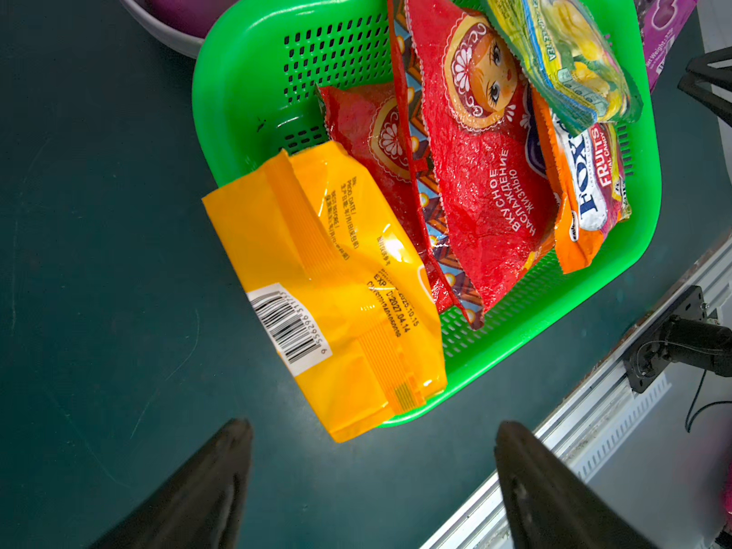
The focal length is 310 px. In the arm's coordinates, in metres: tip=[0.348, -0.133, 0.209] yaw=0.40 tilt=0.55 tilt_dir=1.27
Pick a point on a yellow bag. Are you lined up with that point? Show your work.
Yellow bag: pixel (335, 285)
Spot straight below the gripper: (335, 378)
Error right in the picture ~ -0.001 m
Error up in the picture ~ 0.041 m
Picture right, in the arm's axes = (cos(yaw), sin(yaw)) = (cos(0.40), sin(0.40)) = (0.921, 0.389)
Picture up, in the arm's axes = (-sin(yaw), cos(yaw)) = (-0.389, 0.921)
Move = error right * picture right + error up * picture up = -0.001 * (0.921, 0.389) + 0.041 * (-0.389, 0.921) = (-0.017, 0.037) m
Target = tip + move = (0.348, -0.133) + (-0.017, 0.037) = (0.331, -0.096) m
Length of the move = sqrt((-0.017)**2 + 0.037**2) = 0.041 m
Lined up (within 0.02 m)? 0.041 >= 0.02, so no
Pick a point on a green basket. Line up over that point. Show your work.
Green basket: pixel (207, 94)
Spot straight below the gripper: (335, 378)
Error right in the picture ~ -0.054 m
Error up in the picture ~ 0.131 m
Picture right, in the arm's axes = (cos(yaw), sin(yaw)) = (cos(0.40), sin(0.40)) = (0.921, 0.389)
Picture up, in the arm's axes = (-sin(yaw), cos(yaw)) = (-0.389, 0.921)
Move = error right * picture right + error up * picture up = -0.054 * (0.921, 0.389) + 0.131 * (-0.389, 0.921) = (-0.101, 0.100) m
Target = tip + move = (0.348, -0.133) + (-0.101, 0.100) = (0.247, -0.033) m
Length of the move = sqrt((-0.101)**2 + 0.100**2) = 0.142 m
Lined up before moving (within 0.02 m)? 0.142 >= 0.02, so no
